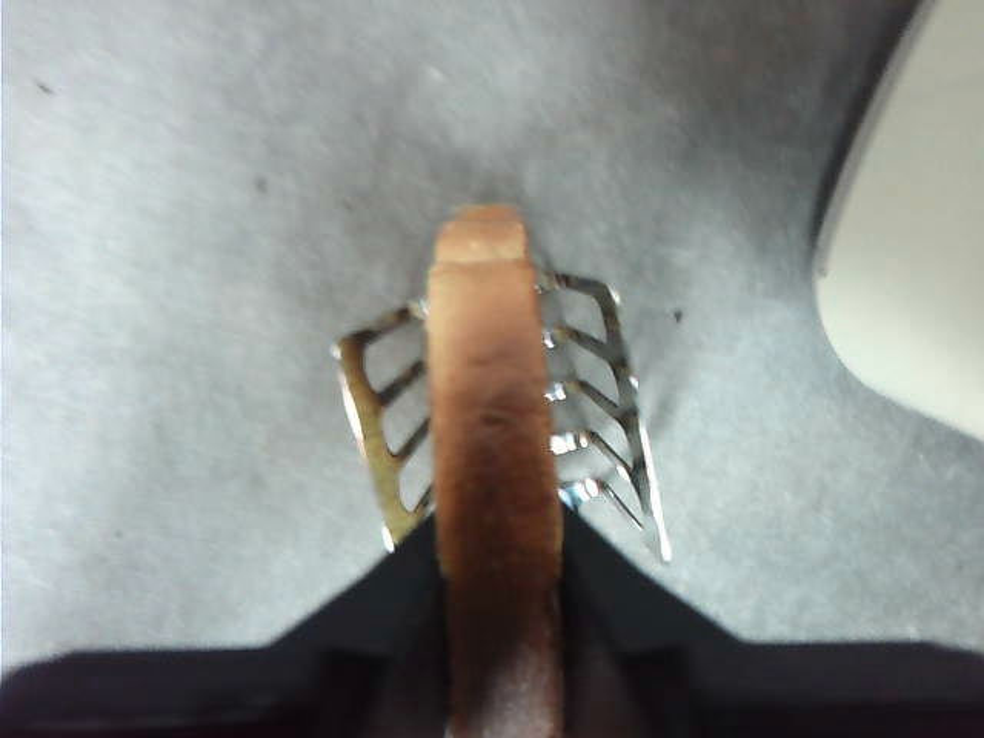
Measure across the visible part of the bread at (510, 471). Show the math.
Physical span ≈ 1.6 cm
Endpoints: (435, 475), (553, 469)
Span in pixels = √((553 - 435)² + (475 - 469)²) = 118 px
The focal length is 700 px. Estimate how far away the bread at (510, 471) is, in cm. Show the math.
Depth = focal length × physical span / span in pixels = 700 × 1.6 / 118 = 9.5 cm
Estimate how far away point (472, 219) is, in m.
0.118
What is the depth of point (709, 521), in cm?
25.9
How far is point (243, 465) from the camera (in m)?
0.252
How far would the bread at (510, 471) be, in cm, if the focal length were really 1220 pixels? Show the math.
Depth = focal length × physical span / span in pixels = 1220 × 1.6 / 118 = 16.5 cm
